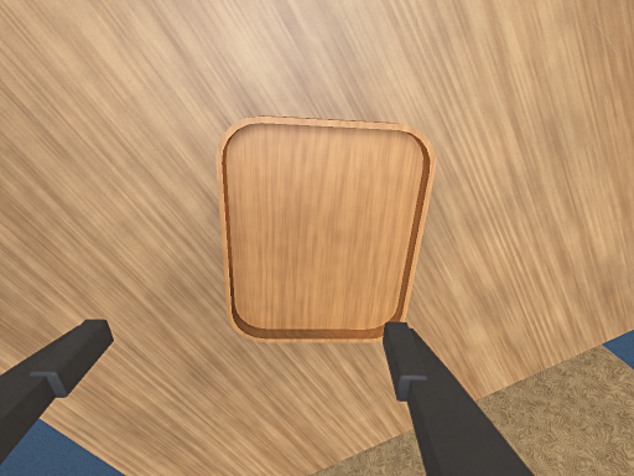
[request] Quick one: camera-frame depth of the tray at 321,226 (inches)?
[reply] 9.6 inches
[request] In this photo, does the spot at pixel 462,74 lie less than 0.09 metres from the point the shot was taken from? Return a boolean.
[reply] False
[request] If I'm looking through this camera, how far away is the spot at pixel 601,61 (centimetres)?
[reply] 21.1 centimetres
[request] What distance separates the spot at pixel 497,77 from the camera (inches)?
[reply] 8.3 inches
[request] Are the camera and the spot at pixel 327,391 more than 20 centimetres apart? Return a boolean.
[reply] True
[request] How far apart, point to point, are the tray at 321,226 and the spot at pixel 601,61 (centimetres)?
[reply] 22.3 centimetres
